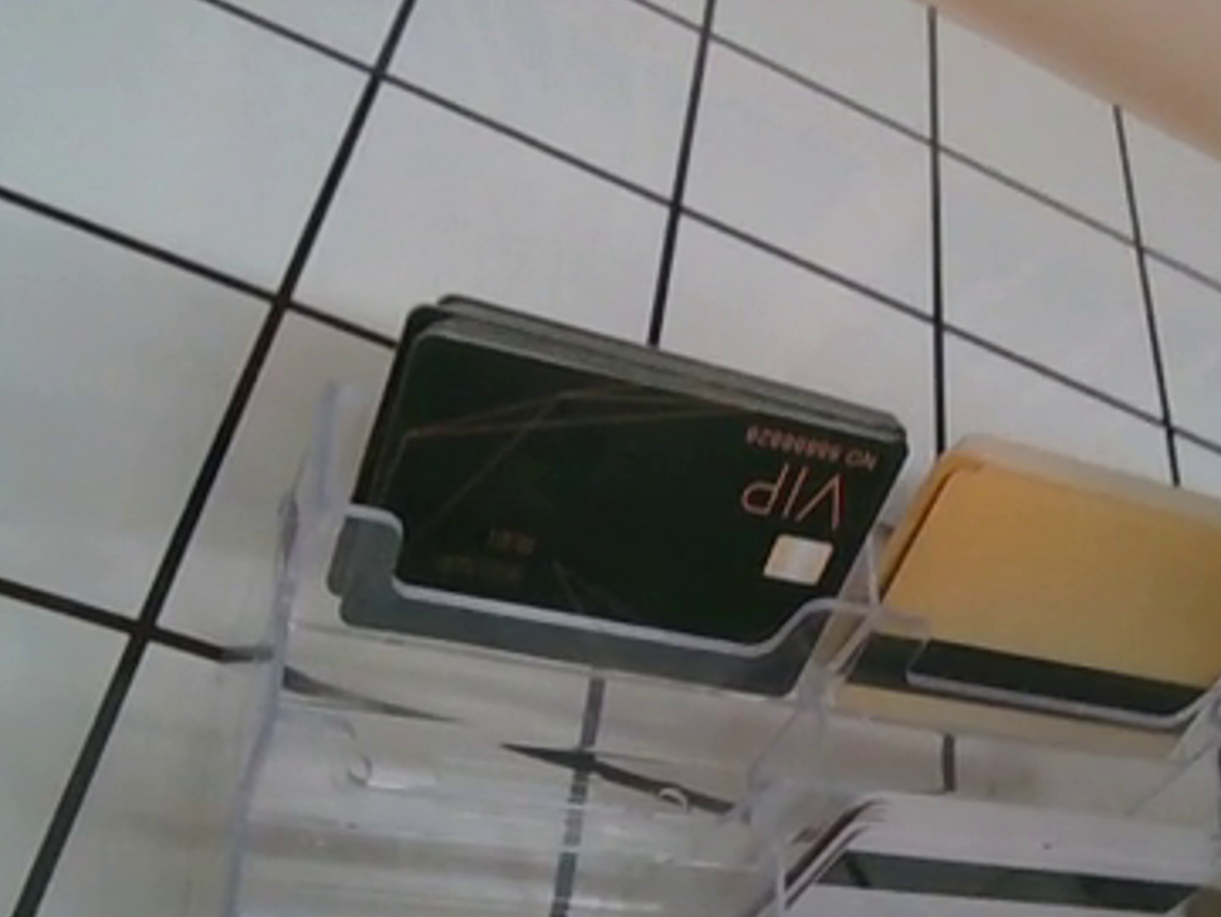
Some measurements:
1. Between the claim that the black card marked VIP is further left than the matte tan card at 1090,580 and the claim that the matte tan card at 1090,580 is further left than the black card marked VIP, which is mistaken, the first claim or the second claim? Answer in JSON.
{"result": "the second claim"}
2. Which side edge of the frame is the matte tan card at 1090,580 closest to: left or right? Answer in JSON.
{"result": "right"}
